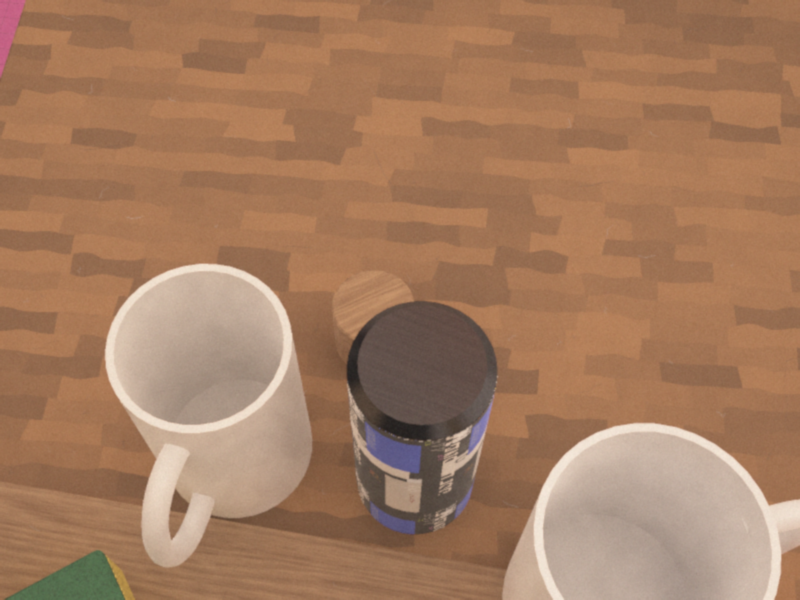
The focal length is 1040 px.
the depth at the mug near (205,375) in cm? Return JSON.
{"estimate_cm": 48.5}

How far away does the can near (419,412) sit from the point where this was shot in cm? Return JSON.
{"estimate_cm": 35.4}

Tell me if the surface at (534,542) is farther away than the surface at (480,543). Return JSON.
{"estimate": false}

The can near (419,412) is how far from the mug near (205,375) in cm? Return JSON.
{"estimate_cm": 16.3}

